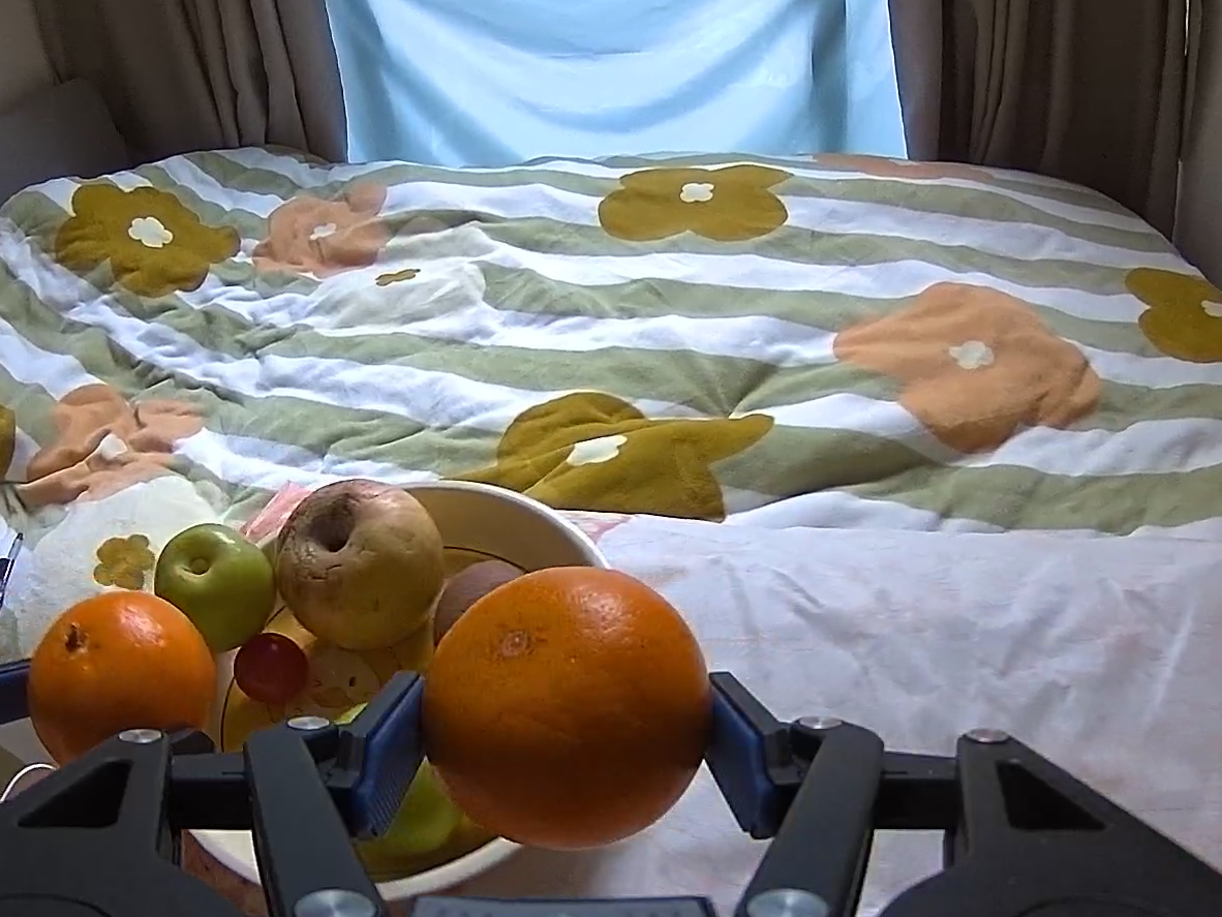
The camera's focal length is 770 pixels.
Would the orange at (568, 688) need a longer hook than the small red fruit at (269, 669) to pull it in to the camera?
no
If the column index for the orange at (568, 688) were accidentally copied from the small red fruit at (269, 669), would it be too large or too small, with columns numbered left to right?
too small
To make 'the small red fruit at (269, 669) is ___ the camera than the orange at (568, 688)' true, which would you put in the blank, farther from or closer to?
farther from
Suppose the image is cut in two down the middle and only the right piece is saved. Is the small red fruit at (269, 669) in the saved piece?
no
